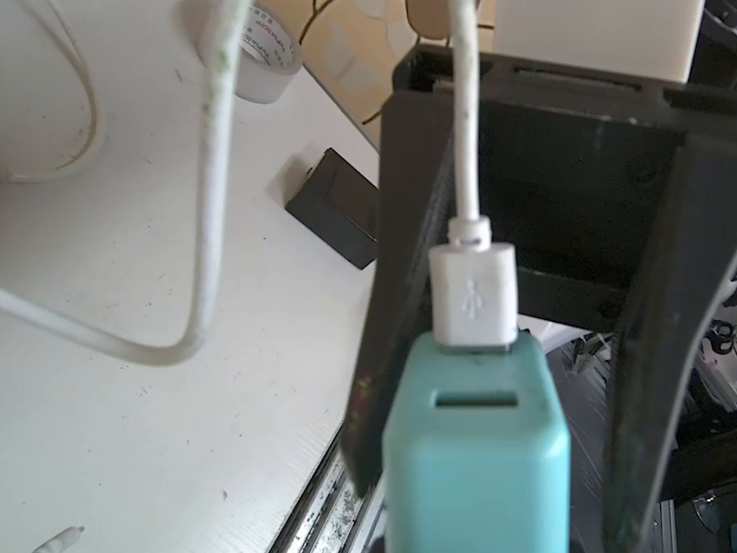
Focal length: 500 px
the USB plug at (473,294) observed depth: 91 millimeters
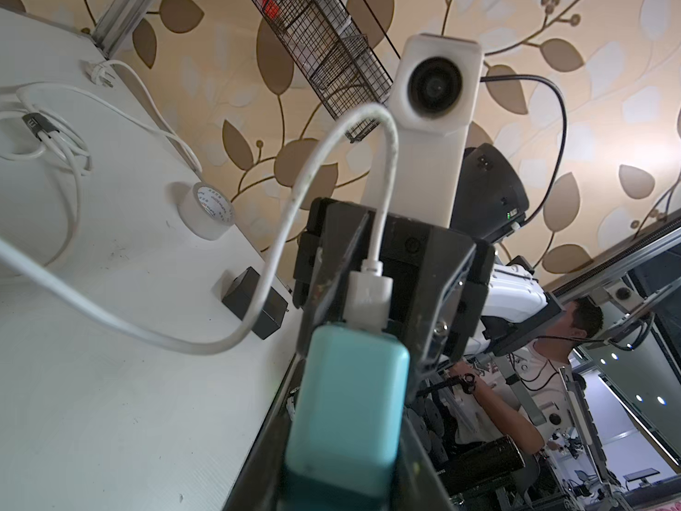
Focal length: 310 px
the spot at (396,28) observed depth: 589 millimeters
